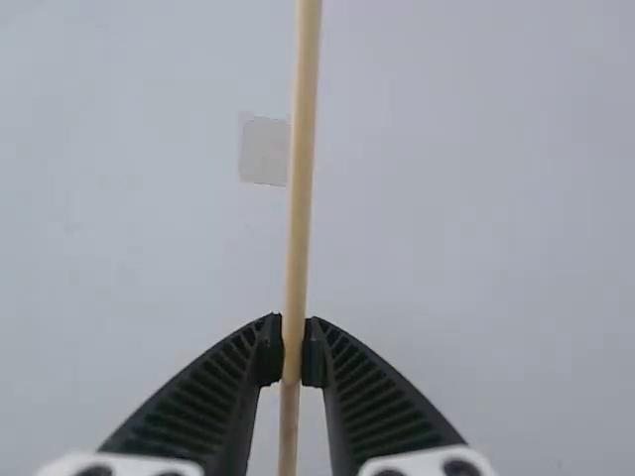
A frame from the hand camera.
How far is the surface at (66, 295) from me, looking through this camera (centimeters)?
41.0 cm.
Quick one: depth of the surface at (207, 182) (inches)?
Around 15.5 in.
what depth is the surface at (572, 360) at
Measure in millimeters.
Around 455 mm.
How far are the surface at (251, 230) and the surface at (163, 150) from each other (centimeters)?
10.1 cm or so.
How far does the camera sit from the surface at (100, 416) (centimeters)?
44.5 cm or so.
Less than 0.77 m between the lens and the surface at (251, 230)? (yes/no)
yes
